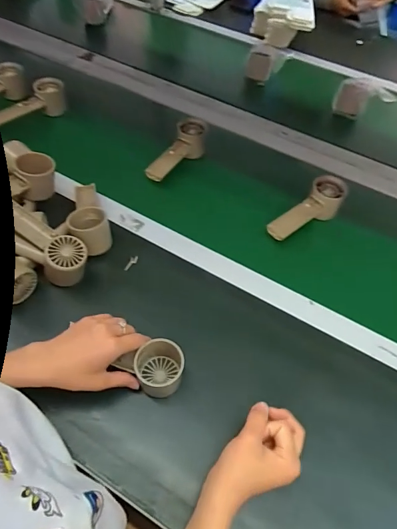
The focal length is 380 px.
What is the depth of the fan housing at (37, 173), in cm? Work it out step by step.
Opposite edges: (35, 151), (35, 201)
Actual span: about 7.8 cm
Span in pixels = 201 - 151 = 50 px
Depth = focal length * actual span / span in pixels = 380 * 7.8 / 50 = 59.3 cm
